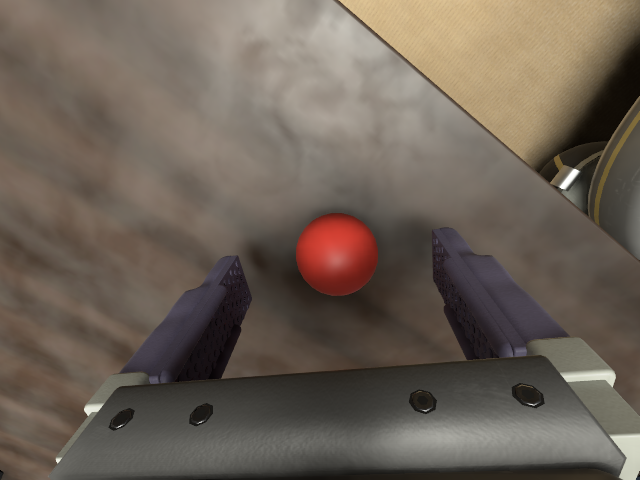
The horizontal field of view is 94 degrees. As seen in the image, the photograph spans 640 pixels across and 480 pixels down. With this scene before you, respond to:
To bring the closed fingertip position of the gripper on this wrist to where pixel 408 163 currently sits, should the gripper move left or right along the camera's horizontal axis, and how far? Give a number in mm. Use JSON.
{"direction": "right", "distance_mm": 39}

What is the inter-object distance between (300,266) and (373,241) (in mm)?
39

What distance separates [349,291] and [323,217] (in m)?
0.04

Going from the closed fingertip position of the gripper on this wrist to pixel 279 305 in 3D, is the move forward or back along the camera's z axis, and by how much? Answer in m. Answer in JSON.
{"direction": "forward", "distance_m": 0.049}

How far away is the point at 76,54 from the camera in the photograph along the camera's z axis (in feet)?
0.47

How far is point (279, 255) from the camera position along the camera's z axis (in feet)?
0.61

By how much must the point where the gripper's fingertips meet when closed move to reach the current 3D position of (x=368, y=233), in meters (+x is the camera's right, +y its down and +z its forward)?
(0.016, -0.017, -0.003)

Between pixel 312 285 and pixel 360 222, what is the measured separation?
0.131 ft

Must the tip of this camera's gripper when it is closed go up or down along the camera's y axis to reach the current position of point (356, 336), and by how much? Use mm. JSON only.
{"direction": "down", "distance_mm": 54}

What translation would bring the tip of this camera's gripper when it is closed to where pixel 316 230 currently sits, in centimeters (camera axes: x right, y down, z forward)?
(-0.9, -1.8, -0.7)

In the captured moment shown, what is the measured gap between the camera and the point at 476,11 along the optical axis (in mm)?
490

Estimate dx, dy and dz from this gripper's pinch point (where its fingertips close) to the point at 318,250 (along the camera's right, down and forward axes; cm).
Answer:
(-0.8, -0.9, -1.2)

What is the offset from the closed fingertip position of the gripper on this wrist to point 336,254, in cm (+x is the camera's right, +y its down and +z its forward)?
(0.0, -0.7, -1.4)

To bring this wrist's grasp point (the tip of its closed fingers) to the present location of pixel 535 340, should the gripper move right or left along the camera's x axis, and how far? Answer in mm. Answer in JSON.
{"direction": "right", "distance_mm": 44}

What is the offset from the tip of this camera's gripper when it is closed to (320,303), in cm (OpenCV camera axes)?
(-0.7, 2.9, 4.7)

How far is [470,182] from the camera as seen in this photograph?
16.1cm

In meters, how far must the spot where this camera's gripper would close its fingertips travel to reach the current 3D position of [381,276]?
0.05

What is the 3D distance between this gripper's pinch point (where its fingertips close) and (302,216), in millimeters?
39

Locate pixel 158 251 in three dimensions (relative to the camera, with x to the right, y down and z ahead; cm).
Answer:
(-10.1, 0.7, 18.9)

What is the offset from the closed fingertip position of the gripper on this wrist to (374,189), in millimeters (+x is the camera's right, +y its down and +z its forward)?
(22, -41, 13)
